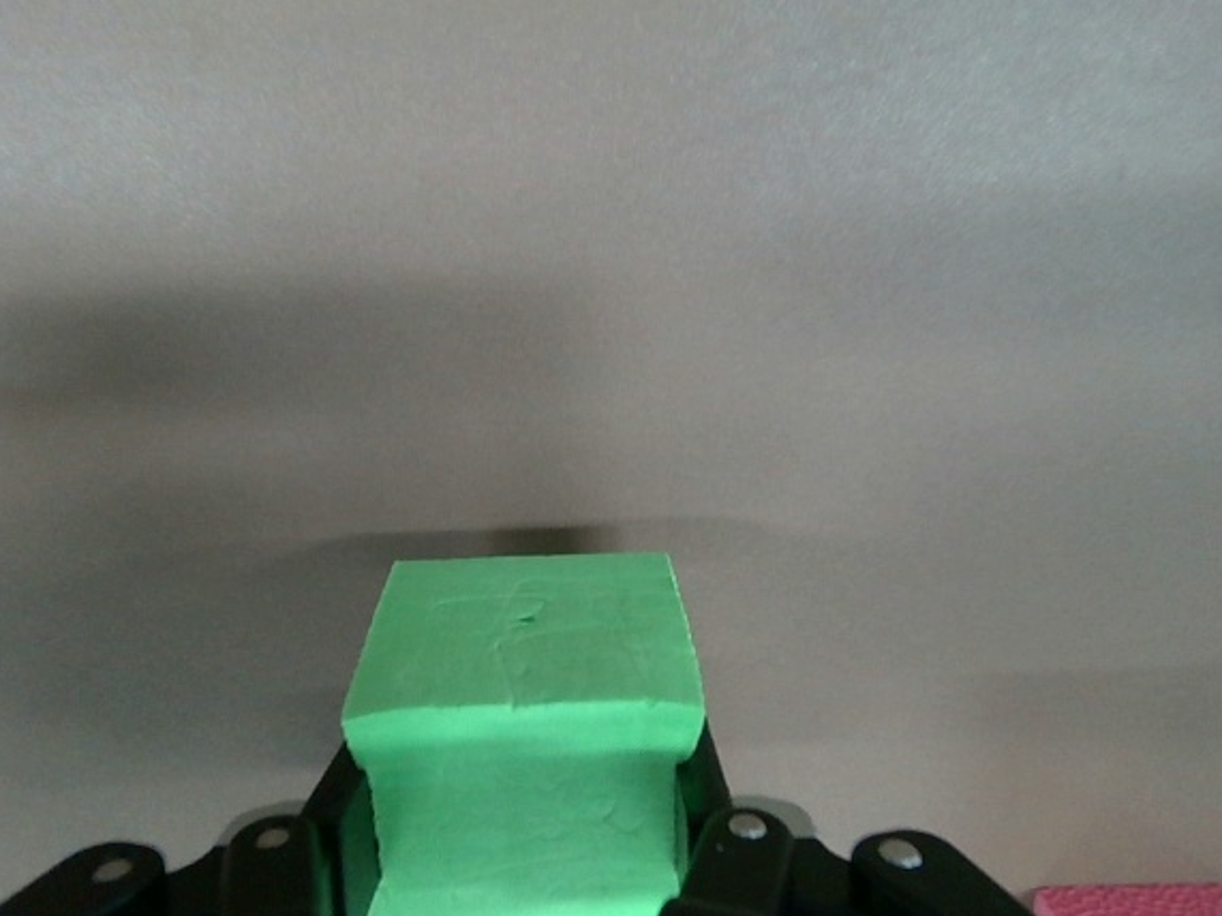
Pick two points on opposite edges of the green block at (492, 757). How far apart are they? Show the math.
True size ≈ 5.4 cm
Endpoints: (356, 757), (685, 757)
Size in pixels = 685 − 356 = 329 px
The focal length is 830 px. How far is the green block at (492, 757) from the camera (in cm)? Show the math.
Distance from the camera = focal length × true size / size in pixels = 830 × 5.4 / 329 = 13.6 cm
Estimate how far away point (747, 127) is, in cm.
19.2
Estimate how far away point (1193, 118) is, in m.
0.190
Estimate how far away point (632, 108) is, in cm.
19.1
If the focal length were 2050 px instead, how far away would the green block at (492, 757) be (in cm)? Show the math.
Distance from the camera = focal length × true size / size in pixels = 2050 × 5.4 / 329 = 33.6 cm
